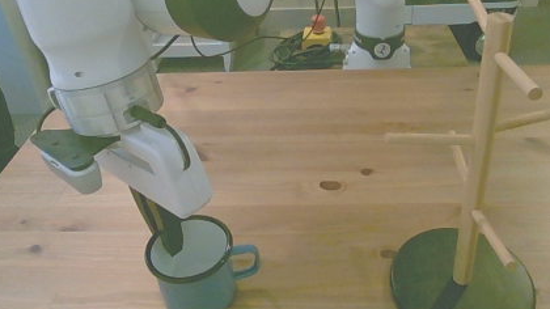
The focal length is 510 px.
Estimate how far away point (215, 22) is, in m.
0.423
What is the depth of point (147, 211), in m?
0.540
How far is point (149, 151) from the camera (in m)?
0.420
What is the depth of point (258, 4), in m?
0.435
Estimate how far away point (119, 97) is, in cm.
43.2
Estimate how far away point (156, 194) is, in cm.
45.7
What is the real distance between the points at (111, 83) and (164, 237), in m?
0.189
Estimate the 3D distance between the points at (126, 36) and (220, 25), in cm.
8.1
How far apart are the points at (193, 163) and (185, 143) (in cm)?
1.9
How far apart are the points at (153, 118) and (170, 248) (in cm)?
18.7
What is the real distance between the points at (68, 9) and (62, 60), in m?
0.047
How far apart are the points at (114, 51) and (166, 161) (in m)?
0.102
